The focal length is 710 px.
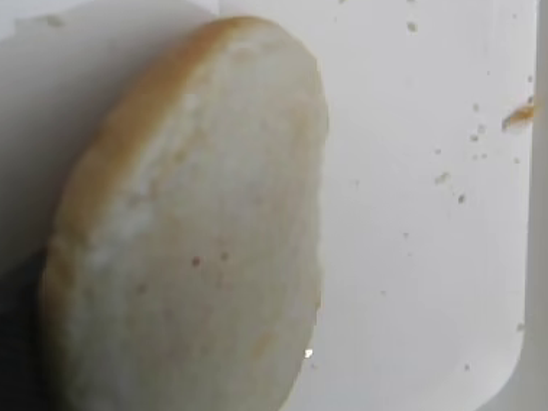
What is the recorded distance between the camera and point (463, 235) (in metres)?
0.22

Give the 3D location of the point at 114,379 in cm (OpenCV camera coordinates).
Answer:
(-2.4, 2.6, 11.2)

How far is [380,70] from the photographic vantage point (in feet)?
0.59

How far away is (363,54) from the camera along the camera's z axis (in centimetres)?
17.6

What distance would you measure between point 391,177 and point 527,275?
85mm

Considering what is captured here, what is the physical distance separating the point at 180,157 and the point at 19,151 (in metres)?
0.04

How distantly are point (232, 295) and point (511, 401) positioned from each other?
17.1 centimetres

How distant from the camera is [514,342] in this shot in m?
0.26

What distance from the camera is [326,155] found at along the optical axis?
0.18 metres

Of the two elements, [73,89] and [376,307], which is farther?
[376,307]

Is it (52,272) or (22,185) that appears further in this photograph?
(22,185)

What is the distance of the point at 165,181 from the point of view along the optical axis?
0.11 m

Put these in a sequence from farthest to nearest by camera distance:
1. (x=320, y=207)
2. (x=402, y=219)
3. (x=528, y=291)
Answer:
(x=528, y=291)
(x=402, y=219)
(x=320, y=207)

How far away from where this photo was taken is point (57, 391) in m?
0.11

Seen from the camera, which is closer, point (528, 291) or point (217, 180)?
point (217, 180)

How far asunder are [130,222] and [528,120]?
15.8cm

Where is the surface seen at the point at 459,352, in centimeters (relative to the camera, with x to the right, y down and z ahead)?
(6.2, 4.9, 24.0)

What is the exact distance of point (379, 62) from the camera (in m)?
0.18

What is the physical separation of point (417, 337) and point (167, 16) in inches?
5.15

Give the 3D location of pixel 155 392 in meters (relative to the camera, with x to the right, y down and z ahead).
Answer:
(-0.018, 0.029, 0.118)

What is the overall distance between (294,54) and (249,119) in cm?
1.9

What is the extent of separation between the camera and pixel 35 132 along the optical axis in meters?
0.14

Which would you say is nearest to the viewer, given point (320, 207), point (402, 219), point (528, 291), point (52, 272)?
point (52, 272)
